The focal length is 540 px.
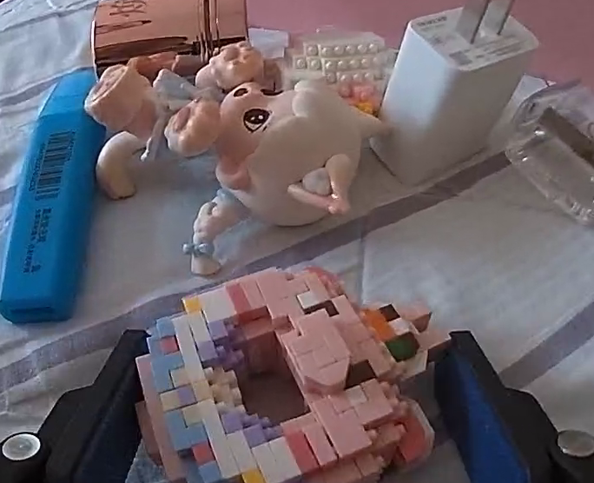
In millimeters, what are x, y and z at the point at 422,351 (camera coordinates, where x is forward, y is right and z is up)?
(107, 26, -23)

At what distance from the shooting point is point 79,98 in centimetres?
17.0

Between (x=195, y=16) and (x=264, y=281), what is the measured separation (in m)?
0.09

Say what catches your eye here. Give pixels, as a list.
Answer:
- pink box (444,3)
- pastel brick-built model (287,394)

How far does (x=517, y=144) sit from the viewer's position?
0.16m

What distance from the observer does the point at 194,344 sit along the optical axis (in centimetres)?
10.1

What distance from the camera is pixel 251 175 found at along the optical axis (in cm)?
13.2

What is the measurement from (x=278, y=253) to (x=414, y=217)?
41 mm

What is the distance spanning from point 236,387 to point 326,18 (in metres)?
0.17

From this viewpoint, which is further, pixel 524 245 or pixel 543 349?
pixel 524 245

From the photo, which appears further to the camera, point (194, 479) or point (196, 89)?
point (196, 89)

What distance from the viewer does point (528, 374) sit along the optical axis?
0.378ft

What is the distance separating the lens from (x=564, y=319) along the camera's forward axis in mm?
125

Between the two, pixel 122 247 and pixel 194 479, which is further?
pixel 122 247

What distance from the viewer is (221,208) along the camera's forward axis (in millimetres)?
140

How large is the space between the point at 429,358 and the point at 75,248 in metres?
0.09

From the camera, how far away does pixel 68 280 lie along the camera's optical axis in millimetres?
128

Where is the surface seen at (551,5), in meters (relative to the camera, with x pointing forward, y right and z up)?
(0.172, 0.097, 0.088)
